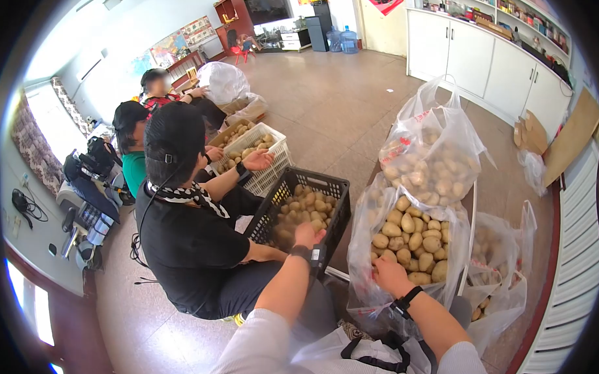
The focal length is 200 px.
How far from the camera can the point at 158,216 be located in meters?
0.429

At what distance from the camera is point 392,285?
434mm

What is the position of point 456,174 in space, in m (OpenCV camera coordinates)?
(0.675, -0.061, 0.670)

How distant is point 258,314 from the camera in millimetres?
349

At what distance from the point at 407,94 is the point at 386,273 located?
2336 mm

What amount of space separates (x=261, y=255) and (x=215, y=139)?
1362mm

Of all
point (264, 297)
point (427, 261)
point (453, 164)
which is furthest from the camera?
point (453, 164)

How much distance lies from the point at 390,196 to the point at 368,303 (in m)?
0.410

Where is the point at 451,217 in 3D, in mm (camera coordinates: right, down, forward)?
(521, 101, 537)

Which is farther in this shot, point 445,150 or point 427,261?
point 445,150

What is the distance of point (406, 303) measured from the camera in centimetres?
38.4

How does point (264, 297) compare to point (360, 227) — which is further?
point (360, 227)

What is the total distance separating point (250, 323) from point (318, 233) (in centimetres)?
40.2

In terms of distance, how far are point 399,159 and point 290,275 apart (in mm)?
684

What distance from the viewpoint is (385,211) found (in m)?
0.669

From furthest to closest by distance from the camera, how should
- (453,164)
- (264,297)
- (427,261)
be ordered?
(453,164)
(427,261)
(264,297)

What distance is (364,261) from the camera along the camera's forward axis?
0.558 m

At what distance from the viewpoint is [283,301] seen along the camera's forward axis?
0.402 m

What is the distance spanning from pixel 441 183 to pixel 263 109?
1.781 metres

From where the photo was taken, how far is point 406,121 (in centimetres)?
78.8

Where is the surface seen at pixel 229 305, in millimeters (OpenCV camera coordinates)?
(-263, 435, 613)

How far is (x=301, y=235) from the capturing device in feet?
1.963
